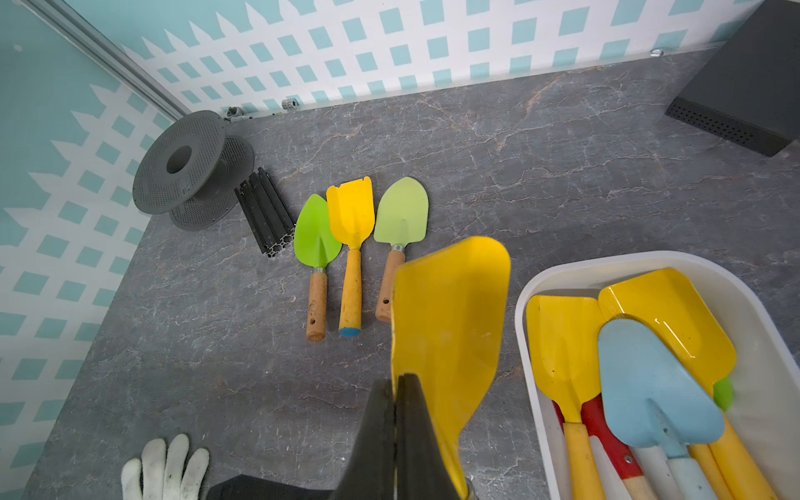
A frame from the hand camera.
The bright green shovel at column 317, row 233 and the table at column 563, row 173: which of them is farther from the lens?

the bright green shovel

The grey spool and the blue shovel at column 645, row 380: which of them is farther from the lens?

the grey spool

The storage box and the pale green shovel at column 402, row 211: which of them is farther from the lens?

the pale green shovel

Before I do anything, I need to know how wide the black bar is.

68 millimeters

